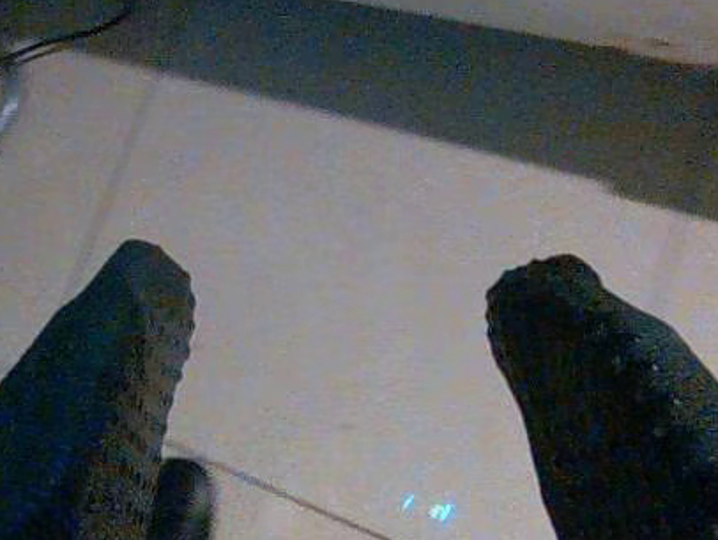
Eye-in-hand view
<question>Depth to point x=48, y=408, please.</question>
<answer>6.6cm</answer>
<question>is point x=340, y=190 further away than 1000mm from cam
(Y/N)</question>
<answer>N</answer>
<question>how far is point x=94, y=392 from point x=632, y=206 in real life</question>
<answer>67.0cm</answer>
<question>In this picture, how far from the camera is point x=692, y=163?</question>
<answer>67.1cm</answer>
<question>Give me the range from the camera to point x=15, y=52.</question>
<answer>84.6cm</answer>
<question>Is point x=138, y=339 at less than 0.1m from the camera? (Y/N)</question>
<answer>Y</answer>
